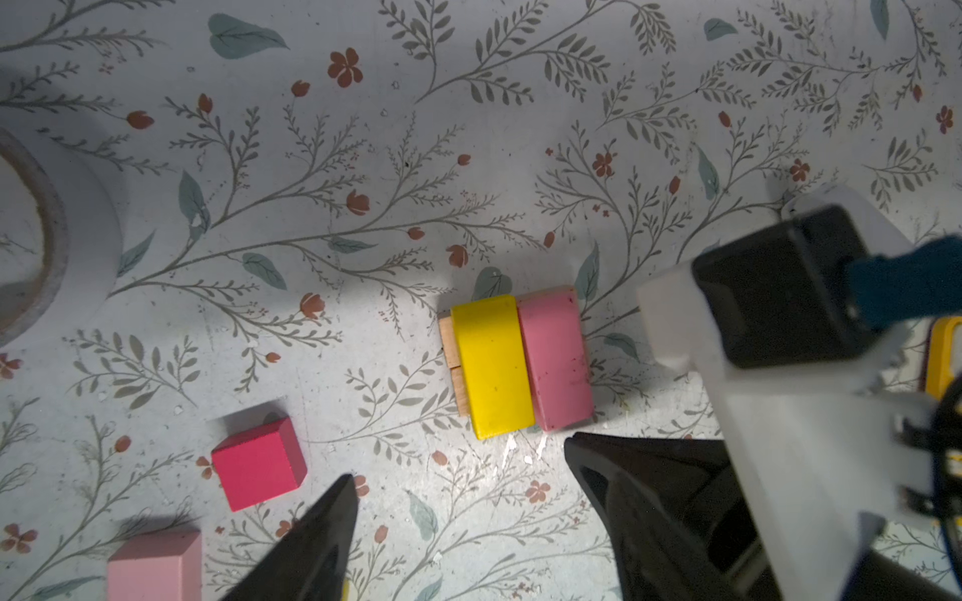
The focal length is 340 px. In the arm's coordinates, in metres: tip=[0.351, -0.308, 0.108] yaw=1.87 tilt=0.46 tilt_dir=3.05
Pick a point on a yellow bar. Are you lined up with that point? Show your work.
Yellow bar: pixel (491, 364)
Where the gripper would land: (446, 392)
Error right in the picture ≈ 0.019 m
Error up in the picture ≈ 0.020 m
Picture right, in the arm's axes = (cos(yaw), sin(yaw)) = (cos(1.87), sin(1.87)) = (-0.295, 0.956)
Picture up, in the arm's axes = (-sin(yaw), cos(yaw)) = (-0.956, -0.295)
Move = error right × picture right + error up × picture up = 0.019 × (-0.295, 0.956) + 0.020 × (-0.956, -0.295) = (-0.025, 0.012) m
Goal = tip + move = (0.351, -0.308) + (-0.025, 0.012) = (0.326, -0.296) m
Distance to move = √((-0.025)² + 0.012²) = 0.028 m
Lined up (within 0.02 m)? 0.028 ≥ 0.02, so no
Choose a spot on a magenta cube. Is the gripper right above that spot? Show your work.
Magenta cube: pixel (257, 464)
Where the gripper would land: (446, 392)
Error right in the picture ≈ -0.089 m
Error up in the picture ≈ -0.022 m
Picture right, in the arm's axes = (cos(yaw), sin(yaw)) = (cos(1.87), sin(1.87)) = (-0.295, 0.956)
Picture up, in the arm's axes = (-sin(yaw), cos(yaw)) = (-0.956, -0.295)
Move = error right × picture right + error up × picture up = -0.089 × (-0.295, 0.956) + (-0.022) × (-0.956, -0.295) = (0.047, -0.079) m
Goal = tip + move = (0.351, -0.308) + (0.047, -0.079) = (0.398, -0.387) m
Distance to move = √(0.047² + (-0.079)²) = 0.092 m
Lined up (within 0.02 m)? 0.092 ≥ 0.02, so no
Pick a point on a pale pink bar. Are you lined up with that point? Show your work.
Pale pink bar: pixel (156, 565)
Where the gripper would land: (446, 392)
Error right in the picture ≈ -0.133 m
Error up in the picture ≈ -0.062 m
Picture right, in the arm's axes = (cos(yaw), sin(yaw)) = (cos(1.87), sin(1.87)) = (-0.295, 0.956)
Picture up, in the arm's axes = (-sin(yaw), cos(yaw)) = (-0.956, -0.295)
Move = error right × picture right + error up × picture up = -0.133 × (-0.295, 0.956) + (-0.062) × (-0.956, -0.295) = (0.099, -0.109) m
Goal = tip + move = (0.351, -0.308) + (0.099, -0.109) = (0.450, -0.417) m
Distance to move = √(0.099² + (-0.109)²) = 0.147 m
Lined up (within 0.02 m)? 0.147 ≥ 0.02, so no
